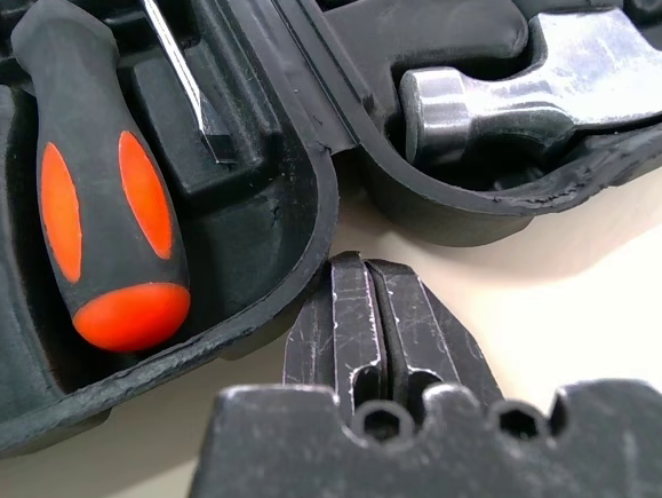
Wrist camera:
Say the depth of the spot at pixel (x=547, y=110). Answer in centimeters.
10.2
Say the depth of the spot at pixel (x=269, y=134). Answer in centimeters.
10.3
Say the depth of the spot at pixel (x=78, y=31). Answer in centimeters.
10.6
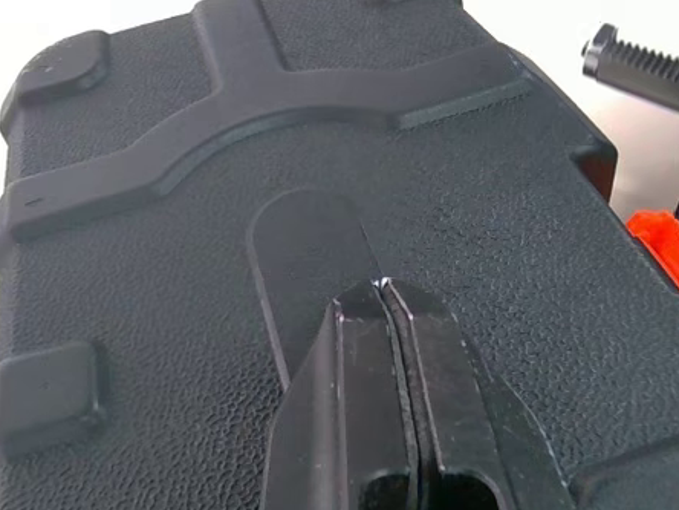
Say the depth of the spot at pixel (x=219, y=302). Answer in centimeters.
11.5
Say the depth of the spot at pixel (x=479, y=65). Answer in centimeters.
15.3
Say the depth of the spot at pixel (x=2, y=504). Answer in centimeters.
9.6
